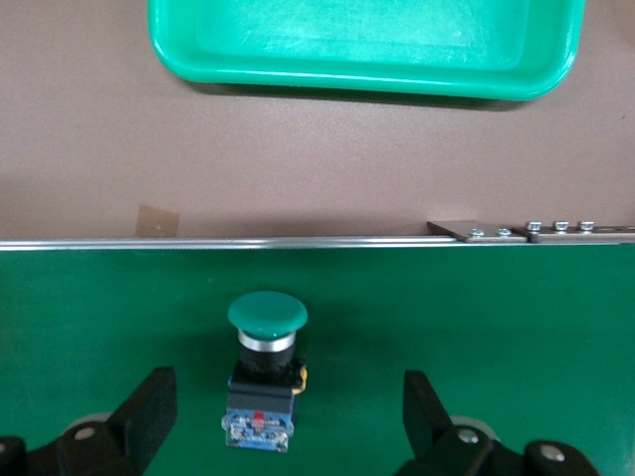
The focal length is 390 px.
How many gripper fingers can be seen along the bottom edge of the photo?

There are two gripper fingers.

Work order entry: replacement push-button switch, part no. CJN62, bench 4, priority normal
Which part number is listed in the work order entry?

CJN62

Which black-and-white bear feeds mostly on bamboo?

The giant panda

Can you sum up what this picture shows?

A robot gripper is above a green surface holding a push button with a rounded cap, with a metal strip and a plastic tray on a brownish surface beyond it.

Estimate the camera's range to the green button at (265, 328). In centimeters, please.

approximately 18.5 cm

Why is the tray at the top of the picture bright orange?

It isn't orange; it's green.

